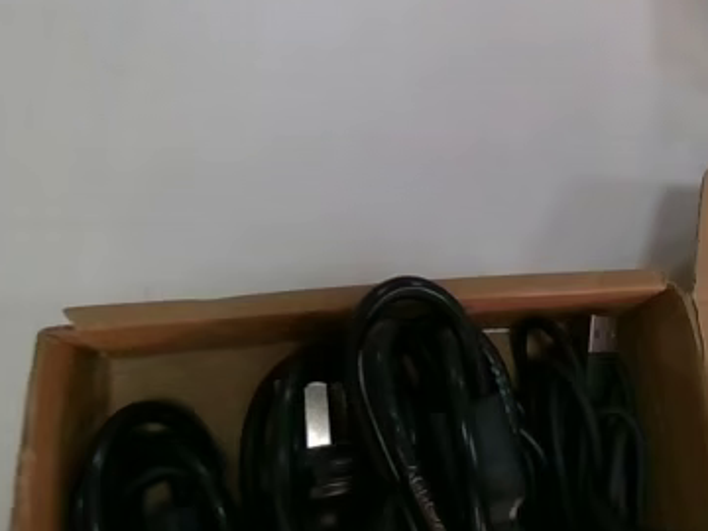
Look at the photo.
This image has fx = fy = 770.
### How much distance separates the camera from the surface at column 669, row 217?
0.298 m

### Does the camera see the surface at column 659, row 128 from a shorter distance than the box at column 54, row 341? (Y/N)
N

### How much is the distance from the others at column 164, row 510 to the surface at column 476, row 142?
0.168 m

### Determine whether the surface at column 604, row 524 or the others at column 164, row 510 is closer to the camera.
The surface at column 604, row 524

